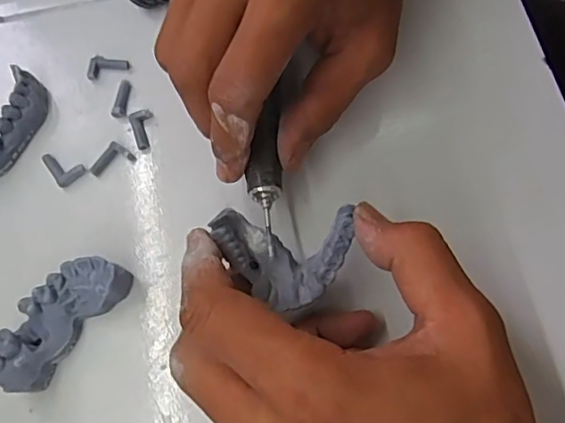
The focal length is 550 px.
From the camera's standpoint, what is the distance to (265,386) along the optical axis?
180 mm

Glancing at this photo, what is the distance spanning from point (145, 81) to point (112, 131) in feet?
0.109

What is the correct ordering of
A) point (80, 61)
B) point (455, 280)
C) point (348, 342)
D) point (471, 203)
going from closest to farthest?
point (455, 280), point (348, 342), point (471, 203), point (80, 61)

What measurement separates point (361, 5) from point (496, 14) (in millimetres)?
109

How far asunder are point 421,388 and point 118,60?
232 mm

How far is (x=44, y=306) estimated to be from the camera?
0.249 m

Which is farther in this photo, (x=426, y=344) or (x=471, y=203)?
(x=471, y=203)

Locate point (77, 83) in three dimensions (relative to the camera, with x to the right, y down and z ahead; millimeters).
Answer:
(-112, -71, 302)

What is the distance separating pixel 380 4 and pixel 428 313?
0.134 m

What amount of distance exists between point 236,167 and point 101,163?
85 mm

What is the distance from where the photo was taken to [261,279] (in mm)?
240

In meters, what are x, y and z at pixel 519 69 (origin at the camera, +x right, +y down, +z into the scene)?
(0.127, -0.076, 0.285)

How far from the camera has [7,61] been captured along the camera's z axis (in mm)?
312

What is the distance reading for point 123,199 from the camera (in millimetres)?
285

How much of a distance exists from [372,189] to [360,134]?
0.096 feet

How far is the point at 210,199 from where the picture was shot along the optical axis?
27.7cm

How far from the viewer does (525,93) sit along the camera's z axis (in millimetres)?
285

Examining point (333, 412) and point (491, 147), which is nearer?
point (333, 412)

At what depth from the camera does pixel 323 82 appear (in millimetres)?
245

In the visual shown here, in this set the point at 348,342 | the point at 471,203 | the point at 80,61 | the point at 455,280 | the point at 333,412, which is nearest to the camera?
the point at 333,412

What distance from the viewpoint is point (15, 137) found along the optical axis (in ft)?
0.941

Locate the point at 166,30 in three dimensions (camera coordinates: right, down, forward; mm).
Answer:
(-52, -81, 242)

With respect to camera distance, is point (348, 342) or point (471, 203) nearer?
point (348, 342)
